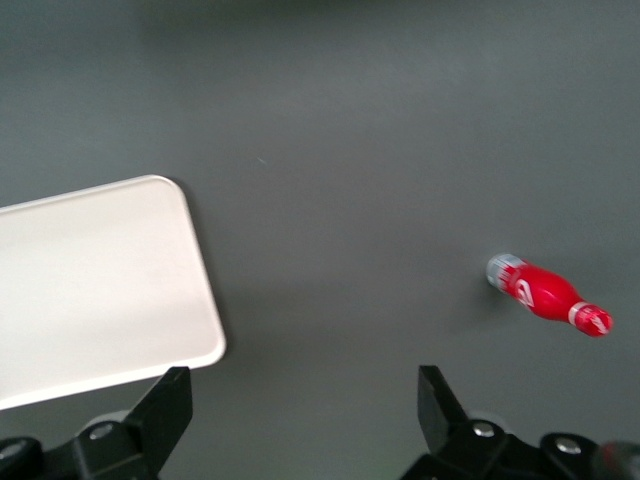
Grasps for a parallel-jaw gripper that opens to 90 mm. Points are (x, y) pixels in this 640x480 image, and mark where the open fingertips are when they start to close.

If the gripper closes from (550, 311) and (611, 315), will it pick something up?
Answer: Yes

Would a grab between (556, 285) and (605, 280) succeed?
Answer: No

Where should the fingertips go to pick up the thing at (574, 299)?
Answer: [[575, 342], [580, 288]]

